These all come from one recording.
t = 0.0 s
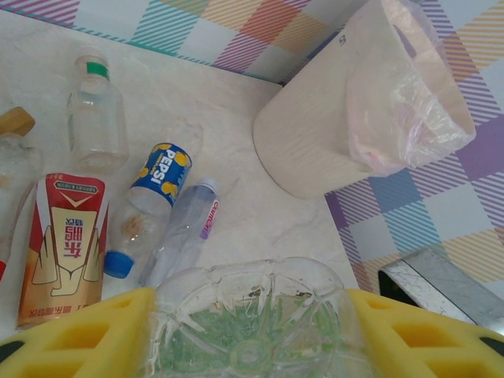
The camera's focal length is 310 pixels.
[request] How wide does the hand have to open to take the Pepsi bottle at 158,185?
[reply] 55 millimetres.
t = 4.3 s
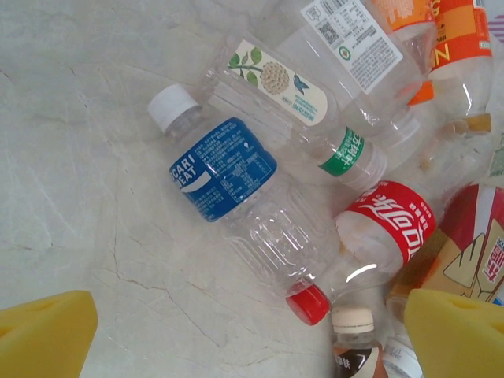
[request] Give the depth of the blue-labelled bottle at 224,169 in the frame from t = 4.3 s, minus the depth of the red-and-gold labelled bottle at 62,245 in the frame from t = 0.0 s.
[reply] -84 millimetres.
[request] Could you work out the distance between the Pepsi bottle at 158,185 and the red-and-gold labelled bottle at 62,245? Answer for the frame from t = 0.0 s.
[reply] 122 millimetres.
